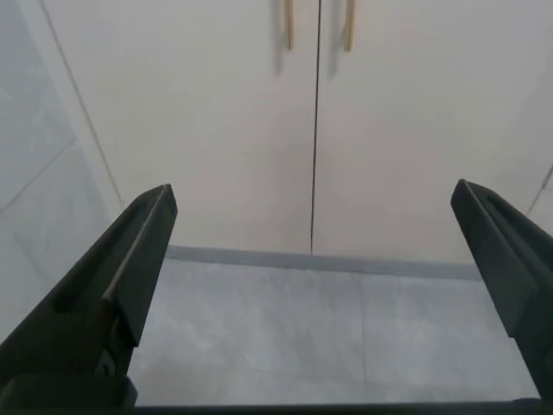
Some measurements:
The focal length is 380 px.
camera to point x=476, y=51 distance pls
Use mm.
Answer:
That's 524 millimeters.
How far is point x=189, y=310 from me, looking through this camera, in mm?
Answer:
I'd estimate 922 millimeters.
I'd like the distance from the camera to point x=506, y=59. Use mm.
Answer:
Around 526 millimeters.
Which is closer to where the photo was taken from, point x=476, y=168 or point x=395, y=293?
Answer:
The nearer one is point x=476, y=168.
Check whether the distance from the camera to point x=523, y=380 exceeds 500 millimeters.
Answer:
yes
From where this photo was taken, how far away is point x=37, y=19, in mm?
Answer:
It's 574 millimeters away.
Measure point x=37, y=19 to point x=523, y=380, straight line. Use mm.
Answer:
approx 1085 millimeters
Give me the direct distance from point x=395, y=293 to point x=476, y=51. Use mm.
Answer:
That's roughly 585 millimeters.
